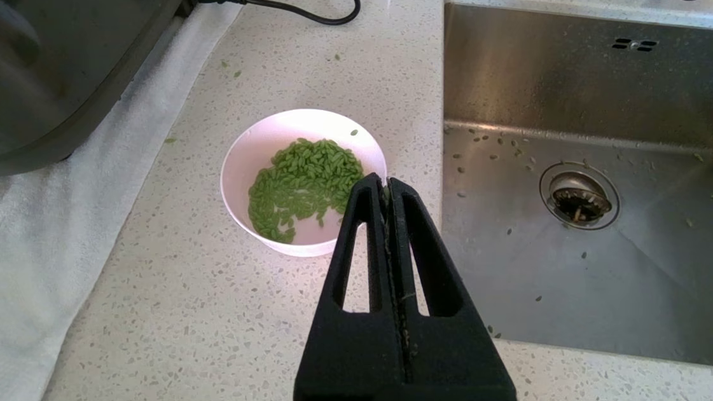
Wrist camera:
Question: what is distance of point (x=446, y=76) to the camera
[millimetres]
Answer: 574

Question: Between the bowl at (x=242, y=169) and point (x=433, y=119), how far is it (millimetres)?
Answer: 189

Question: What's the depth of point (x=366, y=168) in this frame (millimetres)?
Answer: 329

